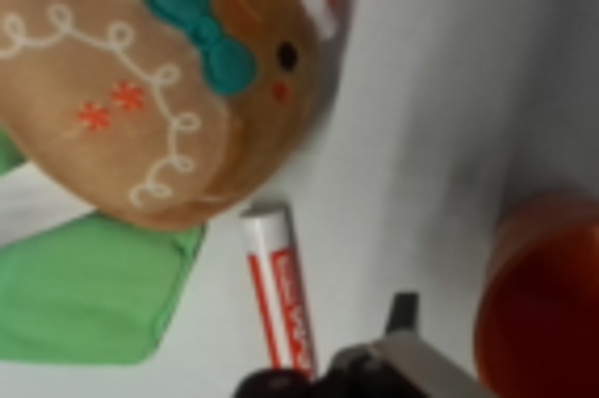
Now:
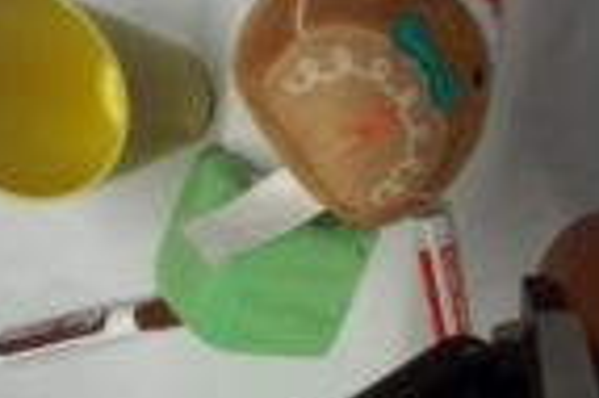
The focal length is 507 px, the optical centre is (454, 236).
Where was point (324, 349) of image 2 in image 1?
[142, 355]
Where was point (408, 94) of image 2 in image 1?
[164, 72]
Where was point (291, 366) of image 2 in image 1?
[106, 370]
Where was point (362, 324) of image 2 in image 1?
[189, 330]
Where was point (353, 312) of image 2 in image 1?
[179, 315]
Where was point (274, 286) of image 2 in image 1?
[55, 287]
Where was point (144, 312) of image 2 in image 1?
out of view
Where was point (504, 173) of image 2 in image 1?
[354, 171]
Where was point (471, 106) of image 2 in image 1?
[274, 94]
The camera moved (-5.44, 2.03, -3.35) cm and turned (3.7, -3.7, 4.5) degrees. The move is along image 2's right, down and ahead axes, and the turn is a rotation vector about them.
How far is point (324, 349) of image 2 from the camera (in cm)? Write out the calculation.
In image 1: (142, 355)
Lens distortion: small
Corrected for the turn = (142, 355) rotated by (-3.7, 3.7, -4.5) degrees = (191, 408)
Shift in x = 191 - 324 = -133 px
Pixels from centre = 191 - 454 = -263 px
Depth = (focal length × move right - pixels from centre × move ahead) / shift = (507 × (-5.44) - (-263) × (-3.35)) / (-133) = (-2758.08 - 881.05) / (-133) = -3639.13 / (-133) = 27.4 cm
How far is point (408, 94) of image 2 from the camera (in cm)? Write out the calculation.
In image 1: (164, 72)
Lens distortion: small
Corrected for the turn = (164, 72) rotated by (-3.7, 3.7, -4.5) degrees = (200, 133)
Shift in x = 200 - 408 = -208 px
Pixels from centre = 200 - 454 = -254 px
Depth = (focal length × move right - pixels from centre × move ahead) / shift = (507 × (-5.44) - (-254) × (-3.35)) / (-208) = (-2758.08 - 850.9) / (-208) = -3608.98 / (-208) = 17.4 cm
